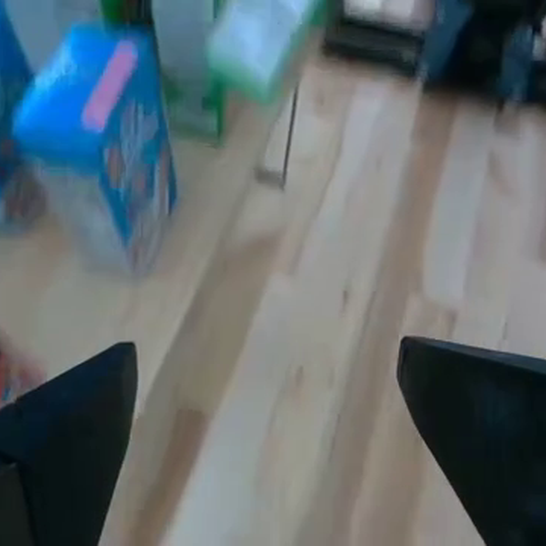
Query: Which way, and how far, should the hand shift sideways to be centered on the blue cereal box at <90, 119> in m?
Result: left by 0.068 m
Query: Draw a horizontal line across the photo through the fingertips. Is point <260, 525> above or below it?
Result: below
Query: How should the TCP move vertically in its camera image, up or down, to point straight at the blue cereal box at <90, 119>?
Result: up
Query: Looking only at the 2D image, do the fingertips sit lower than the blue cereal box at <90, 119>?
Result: yes
